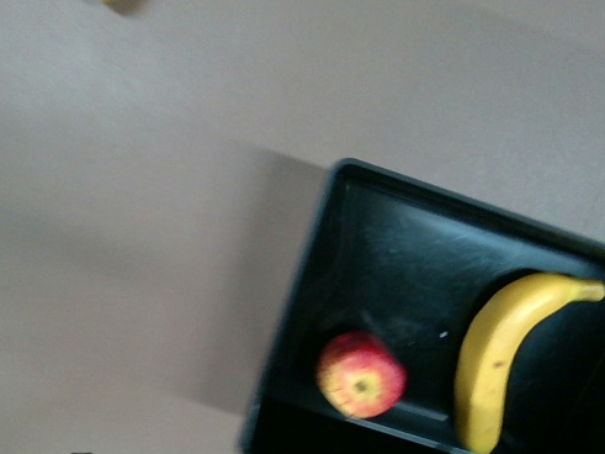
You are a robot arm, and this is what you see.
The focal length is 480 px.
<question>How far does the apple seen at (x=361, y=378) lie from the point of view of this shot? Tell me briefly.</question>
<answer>About 0.394 meters from the camera.</answer>
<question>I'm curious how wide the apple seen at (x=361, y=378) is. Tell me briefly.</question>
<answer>About 0.074 meters, judging by the image.</answer>
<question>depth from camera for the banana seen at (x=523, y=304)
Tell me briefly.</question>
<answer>Roughly 0.402 meters.</answer>
